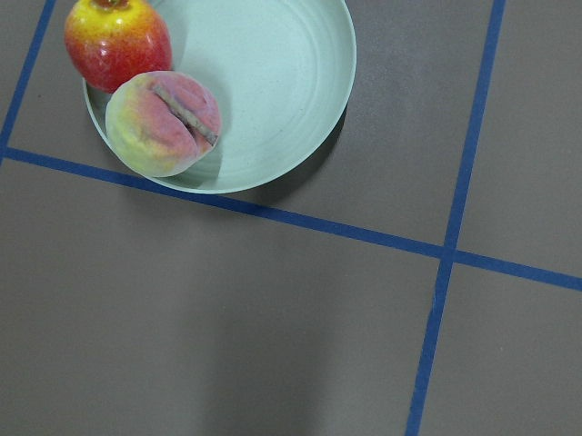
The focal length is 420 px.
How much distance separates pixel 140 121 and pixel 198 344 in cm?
18.5

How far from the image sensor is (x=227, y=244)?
35.9 cm

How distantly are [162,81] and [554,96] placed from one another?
32.1 cm

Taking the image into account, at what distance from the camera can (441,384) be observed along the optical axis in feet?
1.10

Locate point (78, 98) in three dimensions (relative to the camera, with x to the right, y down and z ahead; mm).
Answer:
(-194, -108, 382)

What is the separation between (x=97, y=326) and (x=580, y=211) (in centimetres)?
41.4

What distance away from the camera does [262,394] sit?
34.3 centimetres

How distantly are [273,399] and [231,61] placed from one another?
0.955 ft

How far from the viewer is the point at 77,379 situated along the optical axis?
35.4 cm

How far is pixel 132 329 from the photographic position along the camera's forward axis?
35.5 cm

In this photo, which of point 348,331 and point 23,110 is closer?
point 348,331

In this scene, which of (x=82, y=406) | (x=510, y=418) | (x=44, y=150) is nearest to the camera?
(x=510, y=418)

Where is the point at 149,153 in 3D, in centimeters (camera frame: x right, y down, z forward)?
(-10.1, -4.5, 29.9)

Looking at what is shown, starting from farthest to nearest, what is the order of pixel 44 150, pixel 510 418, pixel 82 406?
1. pixel 44 150
2. pixel 82 406
3. pixel 510 418

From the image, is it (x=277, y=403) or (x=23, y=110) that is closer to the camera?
(x=277, y=403)

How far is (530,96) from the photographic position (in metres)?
0.36

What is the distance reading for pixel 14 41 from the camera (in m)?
0.39

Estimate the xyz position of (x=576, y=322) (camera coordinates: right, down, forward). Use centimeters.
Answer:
(22.7, 8.4, 33.3)

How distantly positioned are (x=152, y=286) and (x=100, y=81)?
0.558ft

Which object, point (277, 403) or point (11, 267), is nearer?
point (277, 403)

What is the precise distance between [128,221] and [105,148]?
0.07 metres

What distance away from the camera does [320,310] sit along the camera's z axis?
1.139 feet

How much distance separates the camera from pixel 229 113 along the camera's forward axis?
36.7 cm
